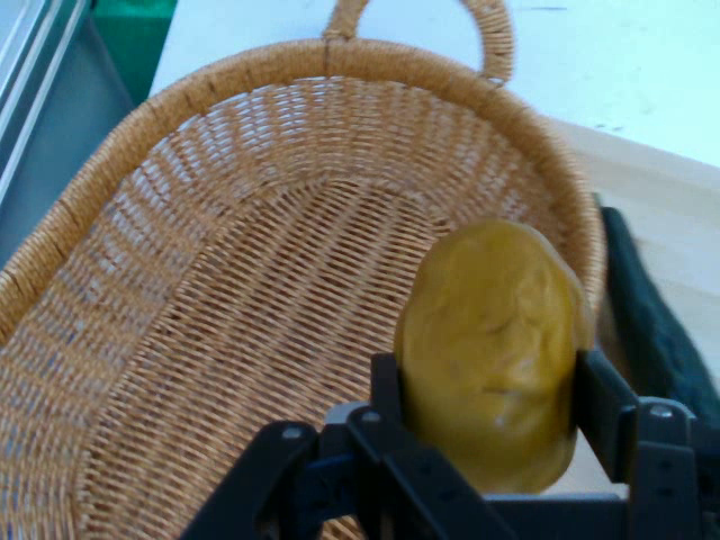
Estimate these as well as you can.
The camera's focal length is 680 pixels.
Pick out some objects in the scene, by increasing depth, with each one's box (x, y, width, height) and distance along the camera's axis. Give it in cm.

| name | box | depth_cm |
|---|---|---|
| dark green cucumber | [602, 207, 118, 218] | 33.4 |
| brown wicker basket | [0, 0, 604, 539] | 40.5 |
| wooden cutting board | [549, 120, 171, 375] | 41.5 |
| gray metal container | [0, 0, 133, 266] | 66.7 |
| green object | [93, 0, 84, 105] | 73.9 |

